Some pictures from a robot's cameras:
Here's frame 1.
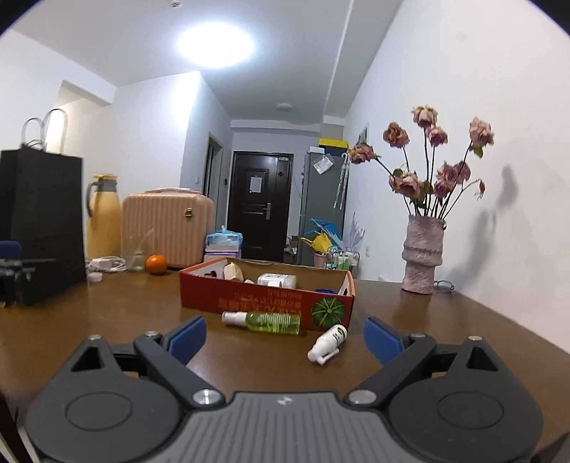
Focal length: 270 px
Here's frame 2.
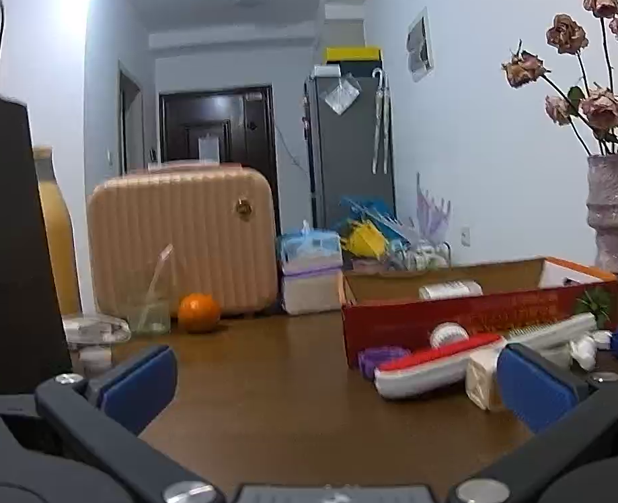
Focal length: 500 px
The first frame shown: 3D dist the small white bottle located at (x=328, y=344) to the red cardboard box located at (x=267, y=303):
0.142 m
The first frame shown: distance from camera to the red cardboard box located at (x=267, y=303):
0.457 m
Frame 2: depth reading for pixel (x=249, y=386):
0.497 m
